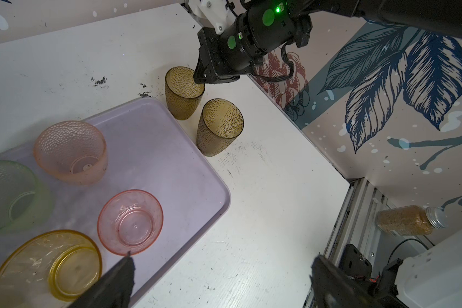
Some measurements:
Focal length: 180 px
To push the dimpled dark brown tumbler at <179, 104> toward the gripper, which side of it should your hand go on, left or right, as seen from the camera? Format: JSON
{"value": "left"}

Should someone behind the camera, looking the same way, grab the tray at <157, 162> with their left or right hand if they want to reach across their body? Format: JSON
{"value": "right"}

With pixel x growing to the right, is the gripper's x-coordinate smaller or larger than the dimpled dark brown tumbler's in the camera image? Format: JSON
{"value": "larger"}

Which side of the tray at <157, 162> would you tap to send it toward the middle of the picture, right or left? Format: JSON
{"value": "left"}

